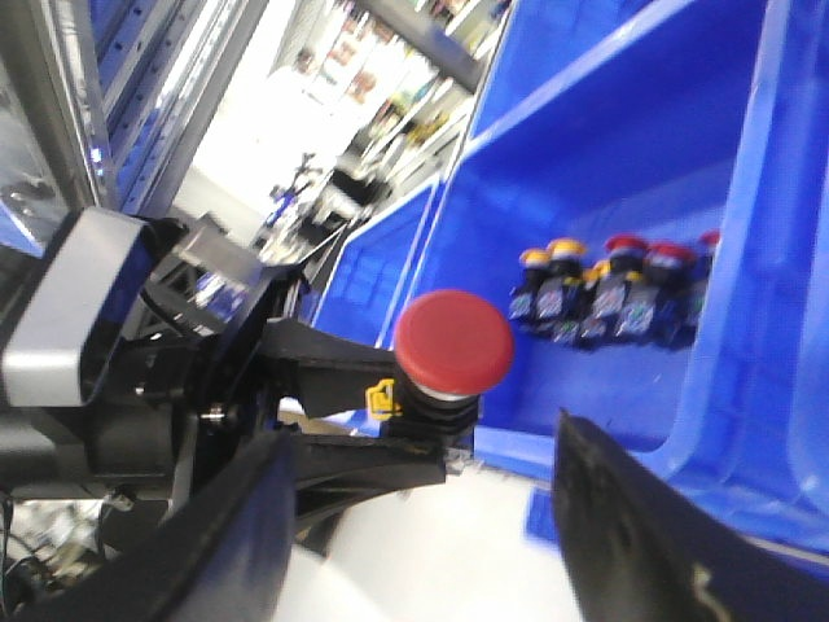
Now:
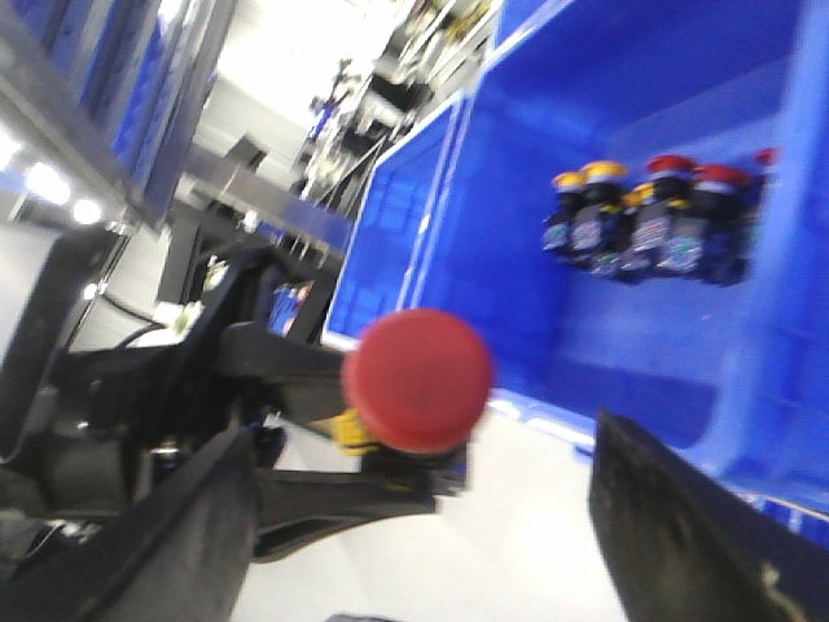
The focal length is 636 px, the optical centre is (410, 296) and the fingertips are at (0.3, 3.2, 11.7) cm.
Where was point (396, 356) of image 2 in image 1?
[436, 319]
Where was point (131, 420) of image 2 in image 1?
[185, 386]
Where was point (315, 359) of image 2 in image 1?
[345, 348]
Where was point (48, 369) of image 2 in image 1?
[121, 340]
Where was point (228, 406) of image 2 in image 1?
[259, 394]
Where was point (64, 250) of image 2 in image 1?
[147, 235]
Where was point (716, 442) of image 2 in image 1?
[674, 446]
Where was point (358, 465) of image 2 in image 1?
[382, 431]
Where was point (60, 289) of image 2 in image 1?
[138, 269]
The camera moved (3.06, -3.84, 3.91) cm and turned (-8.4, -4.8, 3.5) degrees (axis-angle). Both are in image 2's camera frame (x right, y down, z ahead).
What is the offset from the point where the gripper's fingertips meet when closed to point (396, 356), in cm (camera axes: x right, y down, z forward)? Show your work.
Same point in image 1: (436, 319)
Lens distortion: small
Corrected for the turn = (436, 319) rotated by (8.4, 4.8, -3.5) degrees = (489, 222)
Shift in y = 222 − 356 = -134 px
Pixels from centre = 222 − 296 = -74 px
Depth = (focal length × move down − pixels from centre × move ahead) ÷ shift = (636 × (-3.84) − (-74) × 3.91) ÷ (-134) = (-2442.24 − (-289.34)) ÷ (-134) = -2152.9 ÷ (-134) = 16.1 cm
Right of the camera = (x − centre x) × depth ÷ focal length = (396 − 410) × 16.1 ÷ 636 = -0.4 cm
Down from the camera = (y − centre y) × depth ÷ focal length = (356 − 296) × 16.1 ÷ 636 = 1.5 cm
From the fingertips = (right, down, depth) − fingertips = (-0.4, 1.5, 16.1) − (0.3, 3.2, 11.7) = (-0.7, -1.7, 4.4) cm
Would closing now pinch that exact spot? no
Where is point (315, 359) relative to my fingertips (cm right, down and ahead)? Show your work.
Same point in image 1: (345, 348)
Lens distortion: small
Corrected for the turn = (345, 348) rotated by (8.4, 4.8, -3.5) degrees = (399, 257)
Shift in y = 257 − 359 = -102 px
Pixels from centre = 257 − 296 = -39 px
Depth = (focal length × move down − pixels from centre × move ahead) ÷ shift = (636 × (-3.84) − (-39) × 3.91) ÷ (-102) = (-2442.24 − (-152.49)) ÷ (-102) = -2289.75 ÷ (-102) = 22.4 cm
Right of the camera = (x − centre x) × depth ÷ focal length = (315 − 410) × 22.4 ÷ 636 = -3.3 cm
Down from the camera = (y − centre y) × depth ÷ focal length = (359 − 296) × 22.4 ÷ 636 = 2.2 cm
From the fingertips = (right, down, depth) − fingertips = (-3.3, 2.2, 22.4) − (0.3, 3.2, 11.7) = (-3.6, -1.0, 10.7) cm
Would closing now pinch that exact spot? no
